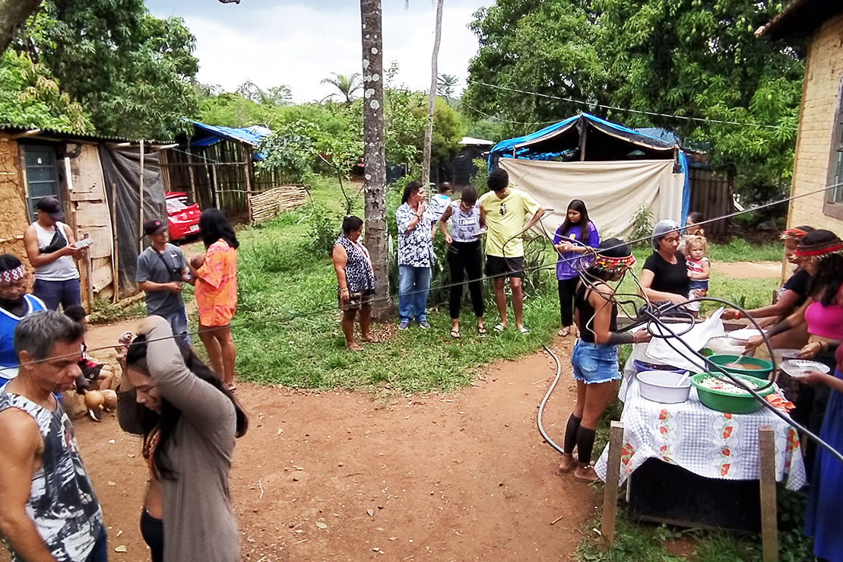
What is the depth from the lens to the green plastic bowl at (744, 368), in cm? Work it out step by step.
Opposite edges: (707, 358), (772, 369)
Real size across the view ~ 39.3 cm
Size in pixels = sqrt((772 - 707)**2 + (369 - 358)**2) = 66 px
Focal length ~ 560 px
Depth = focal length * real size / size in pixels = 560 * 39.3 / 66 = 333.5 cm
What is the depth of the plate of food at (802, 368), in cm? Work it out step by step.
Opposite edges: (779, 365), (830, 371)
Real size across the view ~ 29.3 cm
Size in pixels = sqrt((830 - 779)**2 + (371 - 365)**2) = 51 px
Depth = focal length * real size / size in pixels = 560 * 29.3 / 51 = 321.7 cm
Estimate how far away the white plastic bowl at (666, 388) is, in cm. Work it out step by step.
Opposite edges: (639, 386), (690, 386)
Real size across the view ~ 29.1 cm
Size in pixels = 690 - 639 = 51 px
Depth = focal length * real size / size in pixels = 560 * 29.1 / 51 = 319.5 cm
